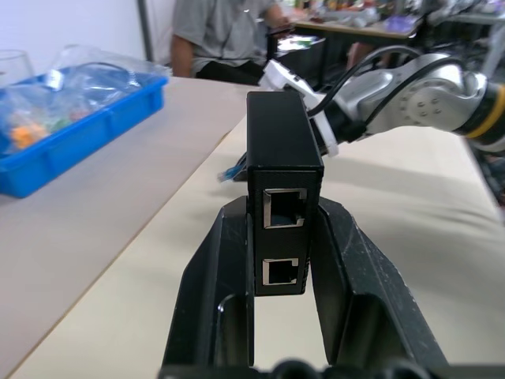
Operator: How broad is the small black box? Round it. Reply in plain English.
Robot: Probably around 2 centimeters.
Operator: Find the depth of the small black box. Round it. Reply in plain English.
Robot: I'd estimate 8 centimeters.
Operator: how long is the small black box
Round it. Reply in plain English.
Robot: It's about 7 centimeters long.
